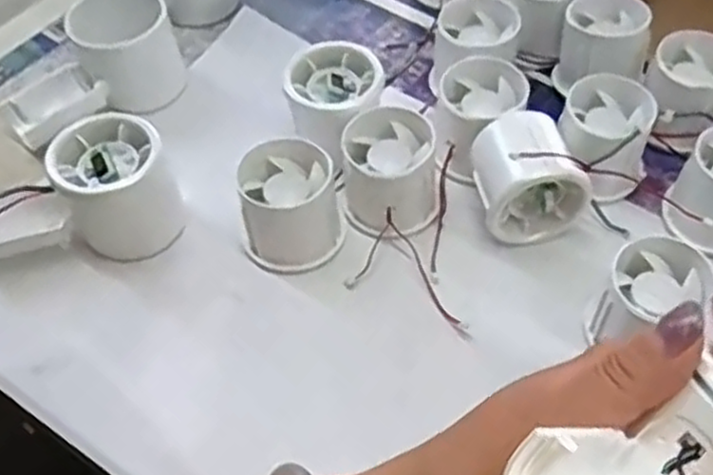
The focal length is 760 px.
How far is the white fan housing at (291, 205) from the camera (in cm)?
41.3
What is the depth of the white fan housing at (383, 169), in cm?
42.3
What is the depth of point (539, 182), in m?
0.387
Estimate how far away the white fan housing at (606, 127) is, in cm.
44.0
